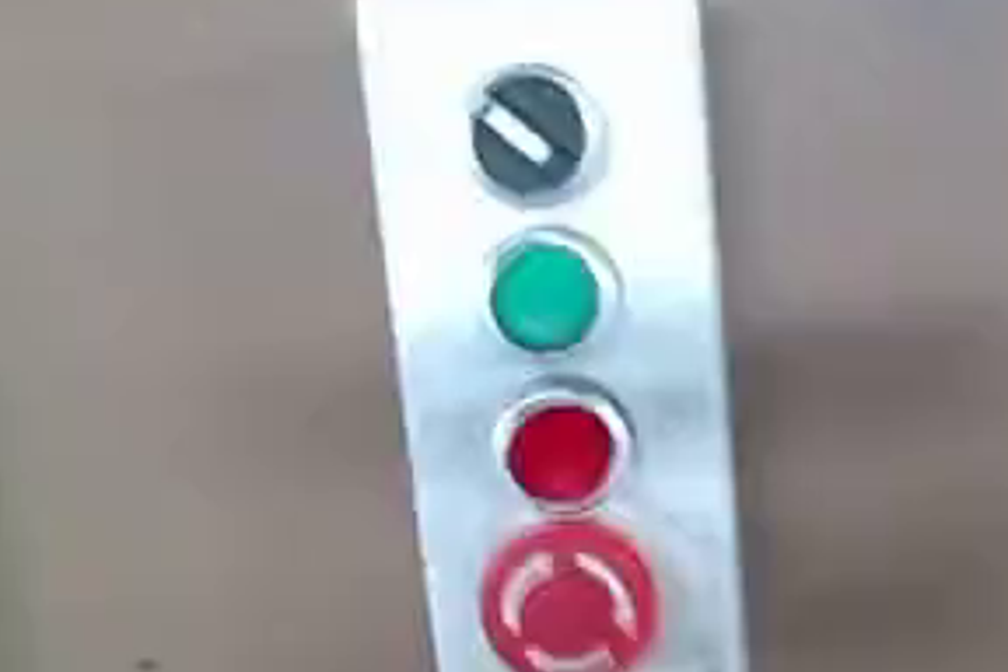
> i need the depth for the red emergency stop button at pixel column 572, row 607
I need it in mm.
290 mm or so.
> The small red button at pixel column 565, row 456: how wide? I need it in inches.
Around 1 in across.
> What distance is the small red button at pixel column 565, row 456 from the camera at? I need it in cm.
The small red button at pixel column 565, row 456 sits about 29 cm away.
